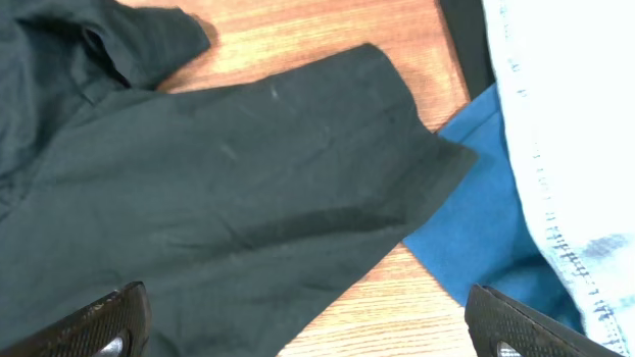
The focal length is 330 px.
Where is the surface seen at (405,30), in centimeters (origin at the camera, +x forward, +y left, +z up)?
(28.9, -7.7, 13.0)

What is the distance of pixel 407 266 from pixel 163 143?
0.760ft

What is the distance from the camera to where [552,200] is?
0.825ft

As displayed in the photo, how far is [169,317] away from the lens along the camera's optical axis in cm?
27.4

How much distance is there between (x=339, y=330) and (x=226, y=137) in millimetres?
188

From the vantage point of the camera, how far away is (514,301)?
0.080 m

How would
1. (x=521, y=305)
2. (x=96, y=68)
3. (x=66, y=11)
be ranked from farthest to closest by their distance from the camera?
(x=96, y=68)
(x=66, y=11)
(x=521, y=305)

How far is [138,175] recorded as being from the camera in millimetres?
287

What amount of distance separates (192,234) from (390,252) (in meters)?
0.167

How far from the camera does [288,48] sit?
11.61 inches

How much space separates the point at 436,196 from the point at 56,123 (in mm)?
338

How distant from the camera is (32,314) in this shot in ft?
0.926

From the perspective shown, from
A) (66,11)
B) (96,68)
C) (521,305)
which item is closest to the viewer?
(521,305)

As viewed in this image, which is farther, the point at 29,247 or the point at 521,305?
the point at 29,247

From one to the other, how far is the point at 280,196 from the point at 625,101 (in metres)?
0.278

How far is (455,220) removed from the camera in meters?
0.267

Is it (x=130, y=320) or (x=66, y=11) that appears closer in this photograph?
(x=130, y=320)

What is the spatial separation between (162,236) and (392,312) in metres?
0.203

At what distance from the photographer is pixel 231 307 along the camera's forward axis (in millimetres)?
273

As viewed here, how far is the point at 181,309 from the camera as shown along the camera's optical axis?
0.901ft

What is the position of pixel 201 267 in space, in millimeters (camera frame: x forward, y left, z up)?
(276, 97, -75)

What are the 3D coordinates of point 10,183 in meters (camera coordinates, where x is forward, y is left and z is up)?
(0.294, 0.277, -0.004)
